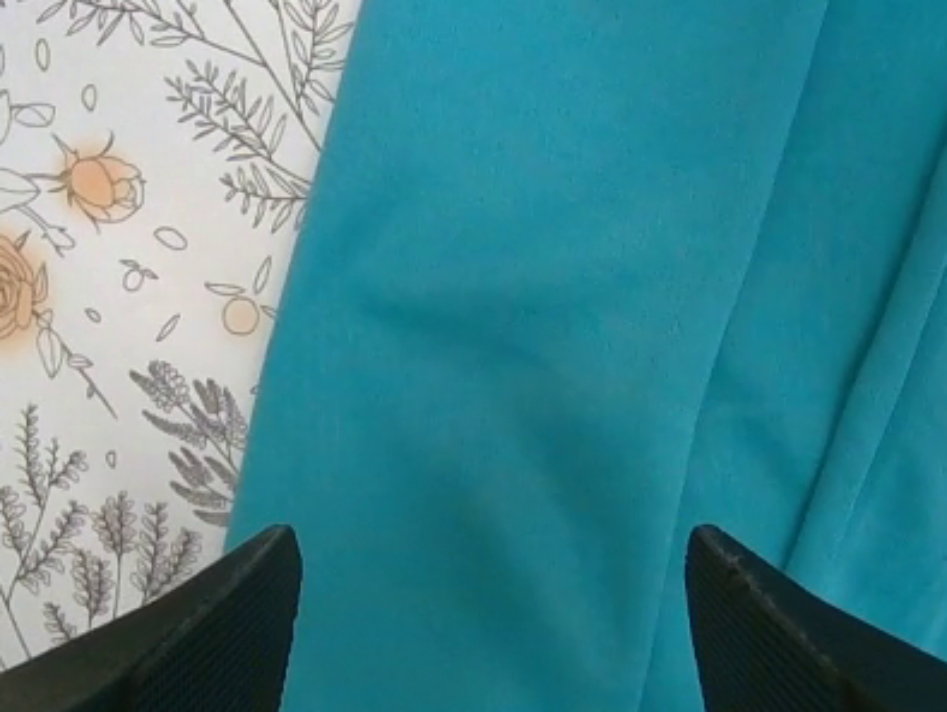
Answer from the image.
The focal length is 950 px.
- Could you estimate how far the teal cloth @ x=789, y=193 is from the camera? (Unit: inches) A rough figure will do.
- 9 in
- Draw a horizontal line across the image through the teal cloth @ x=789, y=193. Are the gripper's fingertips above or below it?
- Below
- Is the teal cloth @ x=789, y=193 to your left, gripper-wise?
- Nope
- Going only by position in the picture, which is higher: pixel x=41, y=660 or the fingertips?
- The fingertips
